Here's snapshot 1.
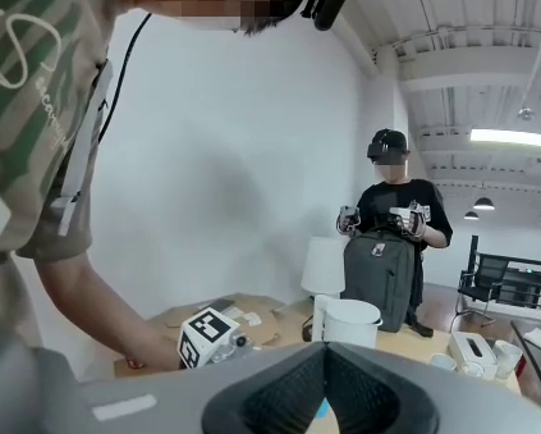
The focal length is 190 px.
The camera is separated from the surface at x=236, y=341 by 272 mm.
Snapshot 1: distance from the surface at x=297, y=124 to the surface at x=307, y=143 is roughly 118 mm
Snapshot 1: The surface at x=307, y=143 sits 1048 mm from the camera.
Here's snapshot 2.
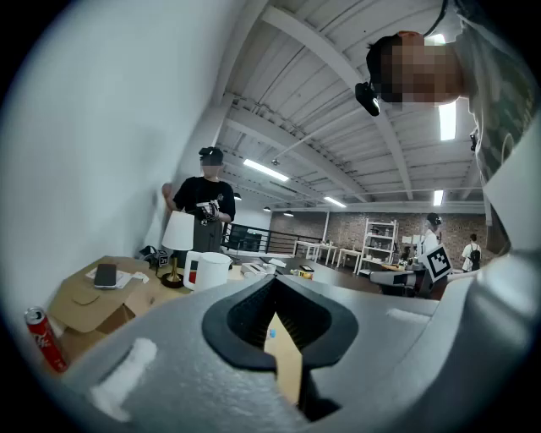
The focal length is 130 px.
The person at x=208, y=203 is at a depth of 802 mm.
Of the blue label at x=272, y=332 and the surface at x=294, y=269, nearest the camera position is the blue label at x=272, y=332.
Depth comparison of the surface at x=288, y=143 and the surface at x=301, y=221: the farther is the surface at x=301, y=221.
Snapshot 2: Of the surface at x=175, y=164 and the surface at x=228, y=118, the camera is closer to the surface at x=175, y=164.
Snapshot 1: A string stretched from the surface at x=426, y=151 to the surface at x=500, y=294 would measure 2783 mm.
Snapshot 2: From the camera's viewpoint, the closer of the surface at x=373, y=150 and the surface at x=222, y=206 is the surface at x=222, y=206.
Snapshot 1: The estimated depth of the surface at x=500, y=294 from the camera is 1337 mm.
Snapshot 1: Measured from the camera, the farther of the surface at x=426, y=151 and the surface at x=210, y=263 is the surface at x=426, y=151.
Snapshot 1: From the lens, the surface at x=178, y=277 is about 613 mm away.
